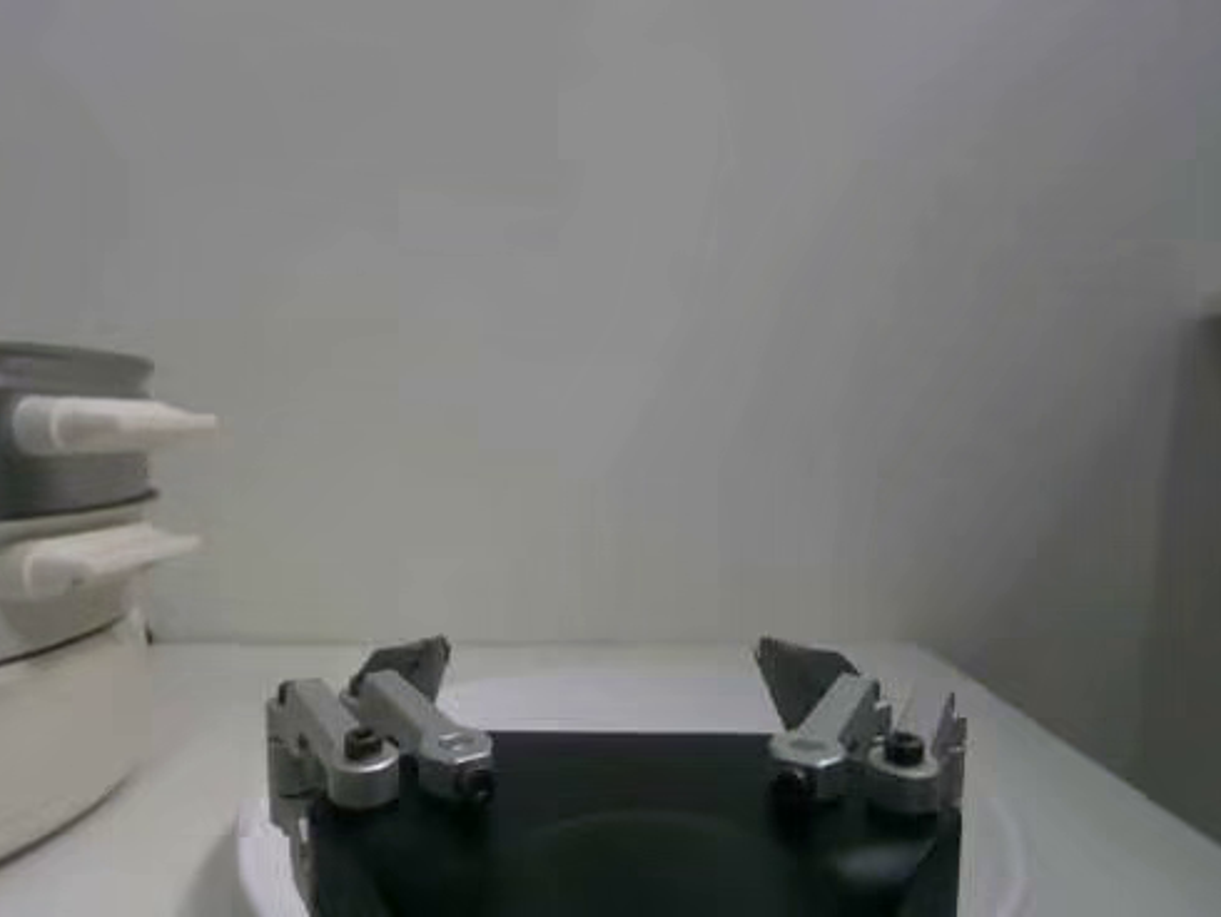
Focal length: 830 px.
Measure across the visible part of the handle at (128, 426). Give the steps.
Actual span: about 9.1 cm
Opposite edges: (13, 426), (215, 426)
Apparent span = 215 - 13 = 202 px
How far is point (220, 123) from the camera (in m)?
0.678
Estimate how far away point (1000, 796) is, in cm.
41.0
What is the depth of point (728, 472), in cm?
69.7
